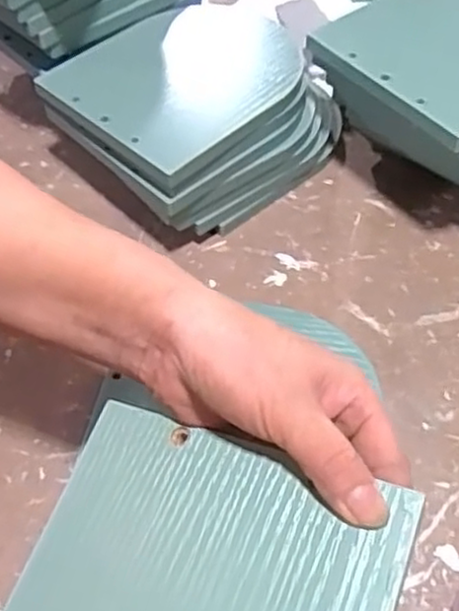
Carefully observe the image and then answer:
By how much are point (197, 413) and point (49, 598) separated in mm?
93

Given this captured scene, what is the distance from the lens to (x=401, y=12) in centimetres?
55.9

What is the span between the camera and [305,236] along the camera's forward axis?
0.537m

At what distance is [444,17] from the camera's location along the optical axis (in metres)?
0.546

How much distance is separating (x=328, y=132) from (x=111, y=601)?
42.0cm

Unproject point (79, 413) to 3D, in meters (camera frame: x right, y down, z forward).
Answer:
(-0.095, 0.069, 0.447)

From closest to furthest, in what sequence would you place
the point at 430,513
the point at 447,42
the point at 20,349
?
the point at 430,513 → the point at 20,349 → the point at 447,42

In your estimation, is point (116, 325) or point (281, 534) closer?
point (281, 534)

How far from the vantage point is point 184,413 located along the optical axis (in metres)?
0.301

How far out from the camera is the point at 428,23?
552 millimetres

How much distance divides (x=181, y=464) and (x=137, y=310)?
68 mm

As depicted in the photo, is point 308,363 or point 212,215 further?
point 212,215

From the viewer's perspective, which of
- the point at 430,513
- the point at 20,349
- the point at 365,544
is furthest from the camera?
the point at 20,349

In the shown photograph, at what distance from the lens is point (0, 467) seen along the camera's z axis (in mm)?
427

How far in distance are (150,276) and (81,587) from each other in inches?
5.01

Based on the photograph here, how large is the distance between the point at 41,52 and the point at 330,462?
1.389 feet

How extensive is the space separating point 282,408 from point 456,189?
0.349 m

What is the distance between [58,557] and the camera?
282 millimetres

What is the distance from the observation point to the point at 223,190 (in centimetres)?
51.1

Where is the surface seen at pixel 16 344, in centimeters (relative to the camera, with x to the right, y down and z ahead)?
(-14.5, 2.7, 48.4)

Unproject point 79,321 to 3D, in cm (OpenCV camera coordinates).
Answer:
(-6.5, 0.7, 31.0)

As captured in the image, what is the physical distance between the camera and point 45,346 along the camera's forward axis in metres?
0.484

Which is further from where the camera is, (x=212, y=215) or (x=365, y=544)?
(x=212, y=215)
